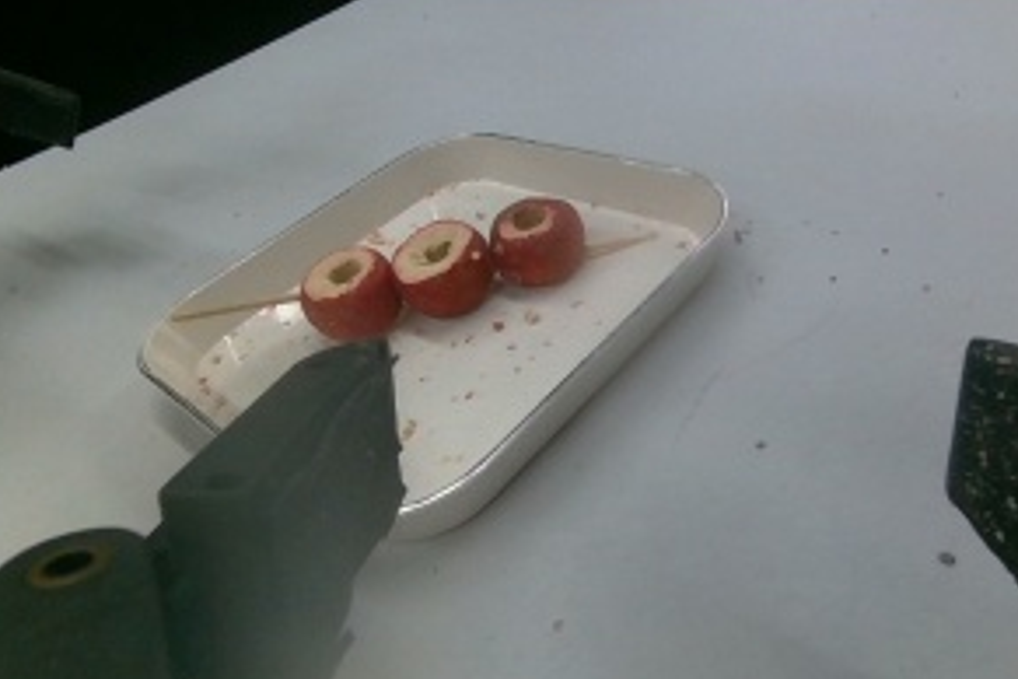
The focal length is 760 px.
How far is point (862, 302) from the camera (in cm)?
20.6
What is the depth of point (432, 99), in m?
0.399
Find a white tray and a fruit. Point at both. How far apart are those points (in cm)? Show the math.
White tray: pixel (498, 372), depth ≈ 21.2 cm
Fruit: pixel (540, 225), depth ≈ 22.9 cm
Offset in the image plane ≈ 4.4 cm
Depth offset = 22.9 - 21.2 = 1.7 cm
Total distance = √(offset in the image plane² + depth offset²) = √(4.4² + 1.7²) = 4.7 cm
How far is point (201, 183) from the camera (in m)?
0.380
